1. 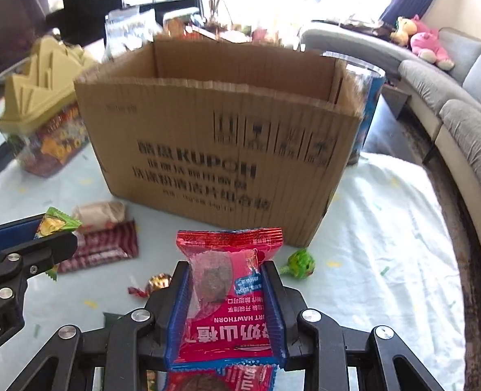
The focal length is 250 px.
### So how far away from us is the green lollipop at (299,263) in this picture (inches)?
8.2

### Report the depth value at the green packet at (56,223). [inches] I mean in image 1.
4.7

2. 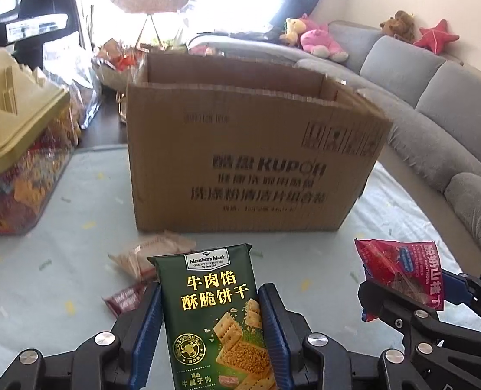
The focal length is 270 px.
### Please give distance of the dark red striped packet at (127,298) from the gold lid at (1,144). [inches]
7.2

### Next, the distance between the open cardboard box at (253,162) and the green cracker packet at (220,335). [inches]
5.8

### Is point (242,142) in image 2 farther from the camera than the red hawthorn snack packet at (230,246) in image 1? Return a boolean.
true

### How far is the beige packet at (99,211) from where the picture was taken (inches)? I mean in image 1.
8.8

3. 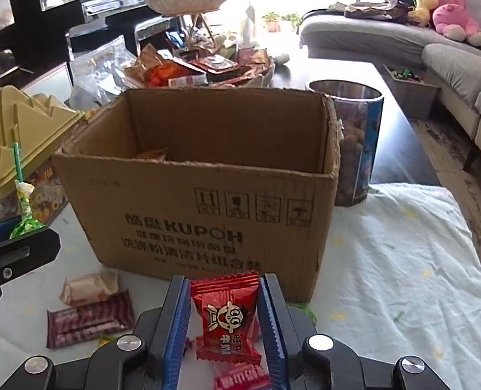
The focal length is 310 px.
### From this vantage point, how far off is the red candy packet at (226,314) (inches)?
4.5

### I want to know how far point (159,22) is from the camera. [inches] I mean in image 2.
24.2

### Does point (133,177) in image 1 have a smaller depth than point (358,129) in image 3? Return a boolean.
true

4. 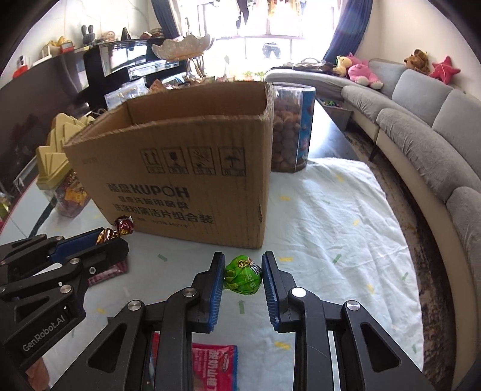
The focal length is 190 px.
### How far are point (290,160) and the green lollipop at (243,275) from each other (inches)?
9.0

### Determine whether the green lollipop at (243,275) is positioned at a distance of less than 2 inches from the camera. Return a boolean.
false

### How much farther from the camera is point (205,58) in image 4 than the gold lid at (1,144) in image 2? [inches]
109.8

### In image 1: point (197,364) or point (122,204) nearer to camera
point (197,364)

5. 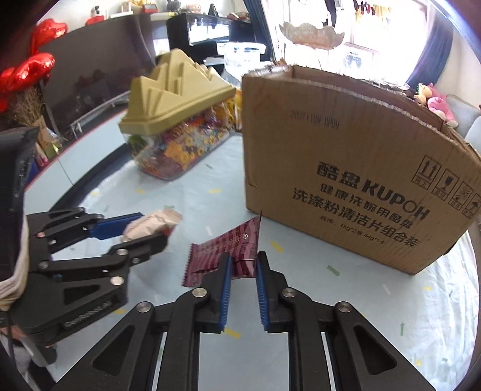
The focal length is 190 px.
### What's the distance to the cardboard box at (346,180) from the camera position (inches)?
4.8

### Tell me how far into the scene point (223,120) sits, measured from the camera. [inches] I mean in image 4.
3.9

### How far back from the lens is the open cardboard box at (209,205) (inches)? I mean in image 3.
8.7

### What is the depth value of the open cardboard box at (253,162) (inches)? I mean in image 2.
8.6

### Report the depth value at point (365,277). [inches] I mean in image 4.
6.7

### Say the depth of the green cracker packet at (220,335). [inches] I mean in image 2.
3.9

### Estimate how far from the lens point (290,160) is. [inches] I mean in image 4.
11.2

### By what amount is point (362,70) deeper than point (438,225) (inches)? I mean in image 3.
20.5

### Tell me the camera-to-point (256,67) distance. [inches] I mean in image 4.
122.0

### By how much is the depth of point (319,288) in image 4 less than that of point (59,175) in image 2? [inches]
5.0

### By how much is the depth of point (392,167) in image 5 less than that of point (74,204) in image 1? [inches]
6.7

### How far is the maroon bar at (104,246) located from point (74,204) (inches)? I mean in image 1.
3.6

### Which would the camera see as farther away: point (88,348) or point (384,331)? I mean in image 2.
point (384,331)

